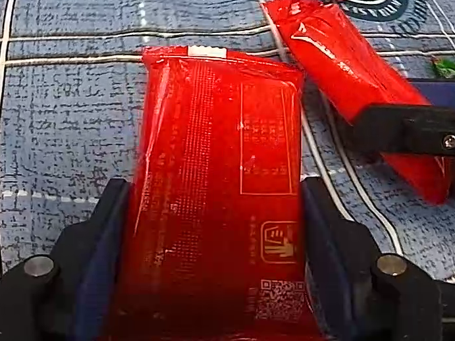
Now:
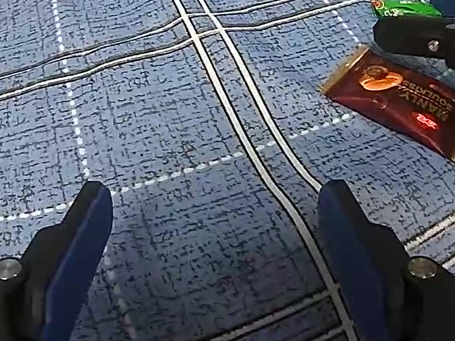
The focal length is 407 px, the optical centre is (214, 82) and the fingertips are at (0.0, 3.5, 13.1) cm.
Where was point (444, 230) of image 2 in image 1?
out of view
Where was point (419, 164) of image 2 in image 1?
out of view
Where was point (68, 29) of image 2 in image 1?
[152, 5]
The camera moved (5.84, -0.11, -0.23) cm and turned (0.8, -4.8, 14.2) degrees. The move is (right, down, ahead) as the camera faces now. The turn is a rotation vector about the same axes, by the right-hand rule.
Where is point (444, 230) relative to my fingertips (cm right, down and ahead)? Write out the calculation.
Same point in image 1: out of view, so can't triangulate
Depth by eye: about 13.6 cm
Right of the camera: about 9.2 cm
Down from the camera: about 5.9 cm
From the fingertips = (right, down, depth) - fingertips = (9.2, 5.9, 13.6) - (0.0, 3.5, 13.1) = (9.2, 2.4, 0.5) cm
Between the fingers? no
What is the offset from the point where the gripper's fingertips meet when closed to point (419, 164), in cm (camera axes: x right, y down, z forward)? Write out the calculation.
Same point in image 1: out of view, so can't triangulate
Depth by eye: about 15.7 cm
Right of the camera: about 8.9 cm
Down from the camera: about 3.5 cm
From the fingertips = (right, down, depth) - fingertips = (8.9, 3.5, 15.7) - (0.0, 3.5, 13.1) = (8.9, 0.0, 2.6) cm
Between the fingers? no
